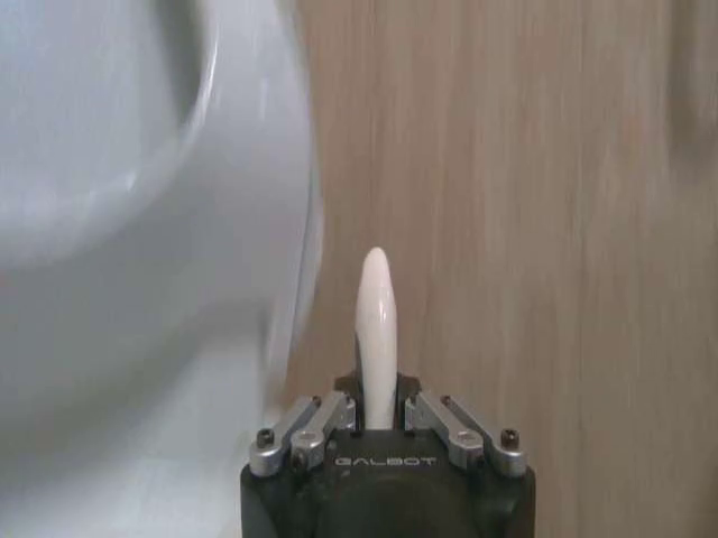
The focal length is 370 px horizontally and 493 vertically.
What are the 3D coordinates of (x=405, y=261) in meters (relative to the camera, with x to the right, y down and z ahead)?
(0.057, -0.015, 0.477)

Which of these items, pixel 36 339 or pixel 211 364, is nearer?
pixel 36 339

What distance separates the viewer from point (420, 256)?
0.465 meters

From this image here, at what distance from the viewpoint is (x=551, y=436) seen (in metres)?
0.373

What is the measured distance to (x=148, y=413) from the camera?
22.1 centimetres

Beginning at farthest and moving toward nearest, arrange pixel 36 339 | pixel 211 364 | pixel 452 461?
pixel 211 364
pixel 36 339
pixel 452 461

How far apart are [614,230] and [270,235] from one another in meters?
0.326

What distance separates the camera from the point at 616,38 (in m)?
0.360

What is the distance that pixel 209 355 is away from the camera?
0.246 metres

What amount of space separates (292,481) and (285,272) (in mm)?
174

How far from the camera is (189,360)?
235 mm

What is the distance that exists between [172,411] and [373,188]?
349mm

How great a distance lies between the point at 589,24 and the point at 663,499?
358 mm

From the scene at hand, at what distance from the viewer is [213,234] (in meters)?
0.230

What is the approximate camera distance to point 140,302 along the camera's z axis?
0.204 metres

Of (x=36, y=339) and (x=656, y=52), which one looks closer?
(x=36, y=339)

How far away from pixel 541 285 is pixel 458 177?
0.444ft

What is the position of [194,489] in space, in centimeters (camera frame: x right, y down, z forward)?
(-10.6, 10.1, 23.0)

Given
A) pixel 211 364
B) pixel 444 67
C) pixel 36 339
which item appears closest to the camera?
pixel 36 339

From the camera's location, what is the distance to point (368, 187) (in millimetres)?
515

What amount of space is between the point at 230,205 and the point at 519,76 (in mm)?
345

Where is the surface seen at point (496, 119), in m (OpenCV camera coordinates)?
(0.157, -0.138, 0.422)

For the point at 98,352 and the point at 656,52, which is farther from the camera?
the point at 656,52
